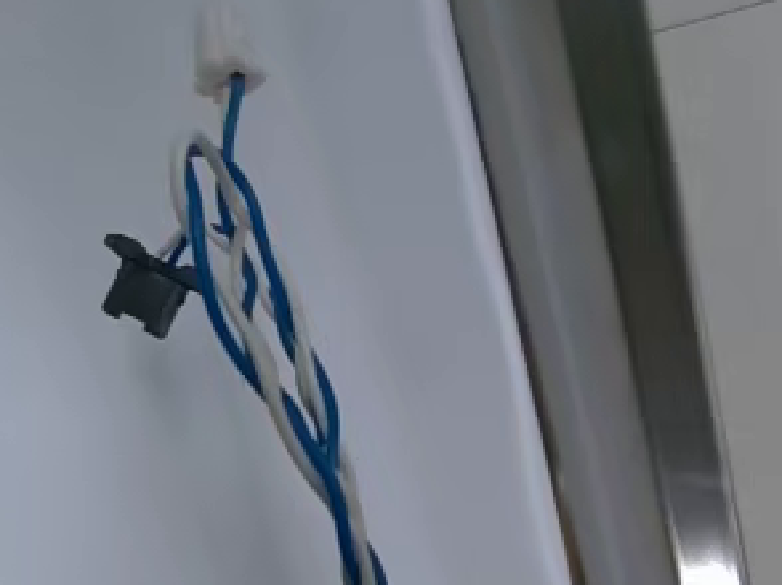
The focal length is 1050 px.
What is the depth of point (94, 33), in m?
0.162
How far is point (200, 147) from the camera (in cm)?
16.8
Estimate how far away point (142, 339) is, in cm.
17.6
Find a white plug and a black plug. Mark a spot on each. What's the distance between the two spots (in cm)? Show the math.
White plug: at (222, 41), depth ≈ 16.5 cm
Black plug: at (142, 285), depth ≈ 16.7 cm
Difference across the image ≈ 4.0 cm
Depth difference = 16.7 - 16.5 = 0.2 cm
Total distance = √(difference across the image² + depth difference²) = √(4.0² + 0.2²) = 4.0 cm
